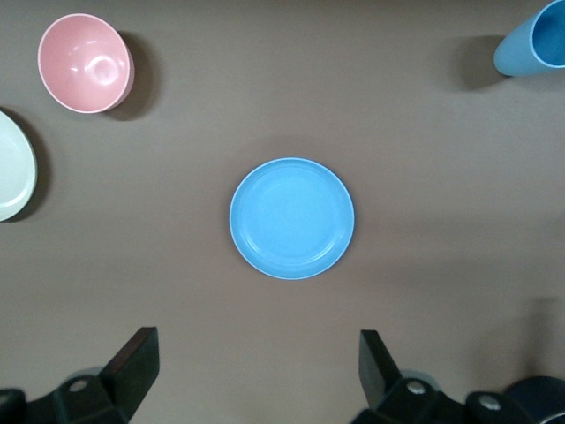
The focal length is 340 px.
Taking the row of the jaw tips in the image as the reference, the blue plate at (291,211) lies above it.
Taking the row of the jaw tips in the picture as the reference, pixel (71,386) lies below it.
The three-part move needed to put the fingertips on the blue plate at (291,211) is 3 cm right, 2 cm up and 40 cm forward.
